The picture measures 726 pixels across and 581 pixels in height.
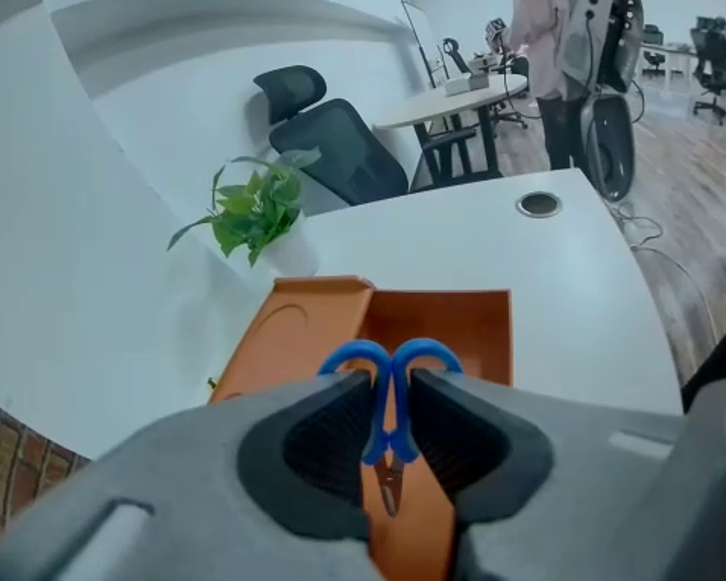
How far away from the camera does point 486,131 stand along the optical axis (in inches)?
36.41

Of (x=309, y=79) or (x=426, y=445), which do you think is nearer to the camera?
(x=426, y=445)

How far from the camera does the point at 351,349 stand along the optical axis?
11.7 centimetres

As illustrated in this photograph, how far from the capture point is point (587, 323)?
15.0cm

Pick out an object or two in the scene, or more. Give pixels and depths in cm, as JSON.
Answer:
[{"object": "scissors", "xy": [394, 367], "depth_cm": 11.5}, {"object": "container", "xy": [460, 319], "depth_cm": 19.5}]

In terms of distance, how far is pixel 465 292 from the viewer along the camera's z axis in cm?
17.4

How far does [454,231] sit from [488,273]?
0.307 feet

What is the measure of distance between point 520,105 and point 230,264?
329.5 centimetres

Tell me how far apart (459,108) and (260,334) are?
3.577 feet

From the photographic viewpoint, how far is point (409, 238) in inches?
13.36

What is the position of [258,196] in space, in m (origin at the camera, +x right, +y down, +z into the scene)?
(-0.164, -0.142, 0.326)

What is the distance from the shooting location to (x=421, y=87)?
2.170m

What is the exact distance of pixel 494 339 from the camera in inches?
7.20

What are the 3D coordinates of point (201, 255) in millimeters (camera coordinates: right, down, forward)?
(-295, -56, 376)

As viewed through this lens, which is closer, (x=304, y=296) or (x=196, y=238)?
(x=304, y=296)

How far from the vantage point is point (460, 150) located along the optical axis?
1287mm

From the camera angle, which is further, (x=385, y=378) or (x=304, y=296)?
(x=304, y=296)

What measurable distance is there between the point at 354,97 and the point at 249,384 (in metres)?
1.512
